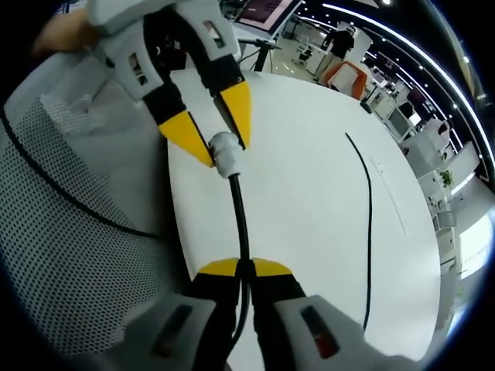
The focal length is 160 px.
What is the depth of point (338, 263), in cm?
22.2
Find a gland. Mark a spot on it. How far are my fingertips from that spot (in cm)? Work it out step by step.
Where the fingertips would meet: pixel (252, 262), depth ≈ 12.5 cm
Gland: pixel (223, 153), depth ≈ 10.7 cm
Forward = object depth - fingertip depth = 10.7 - 12.5 = -1.8 cm
Right of the fingertips ≈ -2.0 cm
Down from the fingertips ≈ -8.5 cm
Distance = sqrt(forward^2 + right^2 + down^2) = sqrt((-1.8)^2 + (-2.0)^2 + (-8.5)^2) = 8.9 cm
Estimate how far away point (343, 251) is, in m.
0.234
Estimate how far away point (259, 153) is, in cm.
28.7
